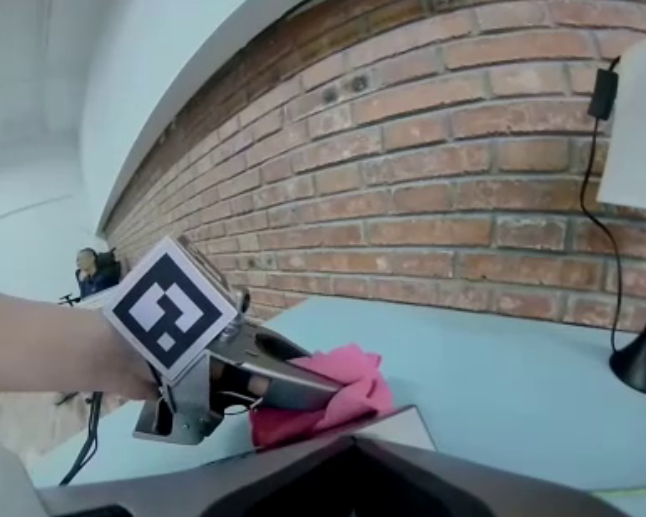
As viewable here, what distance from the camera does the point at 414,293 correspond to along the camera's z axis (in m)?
0.46

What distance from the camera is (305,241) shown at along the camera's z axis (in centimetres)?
62.1

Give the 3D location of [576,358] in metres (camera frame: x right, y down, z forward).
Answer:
(0.320, 0.114, 0.206)

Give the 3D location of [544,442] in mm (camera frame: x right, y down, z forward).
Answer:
(190, 153, 129)

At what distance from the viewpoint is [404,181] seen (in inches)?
17.09

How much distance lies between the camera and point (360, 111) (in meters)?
0.46

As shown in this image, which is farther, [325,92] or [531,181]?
[325,92]

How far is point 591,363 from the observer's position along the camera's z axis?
187 mm

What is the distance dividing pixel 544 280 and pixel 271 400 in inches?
16.30

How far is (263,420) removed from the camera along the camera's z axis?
0.18 m

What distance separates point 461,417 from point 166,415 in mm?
270

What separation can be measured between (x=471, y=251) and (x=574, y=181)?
0.20 m

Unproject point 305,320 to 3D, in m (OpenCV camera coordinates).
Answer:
(-0.037, 0.125, 0.502)

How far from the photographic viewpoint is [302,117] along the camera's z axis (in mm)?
546

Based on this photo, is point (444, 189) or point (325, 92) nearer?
point (444, 189)

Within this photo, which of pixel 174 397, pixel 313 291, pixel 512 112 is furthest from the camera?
pixel 313 291

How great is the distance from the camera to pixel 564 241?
277 mm

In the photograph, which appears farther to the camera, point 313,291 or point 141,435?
point 313,291

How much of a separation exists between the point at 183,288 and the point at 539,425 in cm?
31.1

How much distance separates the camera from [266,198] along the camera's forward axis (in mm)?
677

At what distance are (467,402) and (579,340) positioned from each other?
21.9 cm

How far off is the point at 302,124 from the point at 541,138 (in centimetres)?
45.9

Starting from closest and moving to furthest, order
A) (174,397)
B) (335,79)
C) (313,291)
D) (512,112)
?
(174,397) < (512,112) < (335,79) < (313,291)
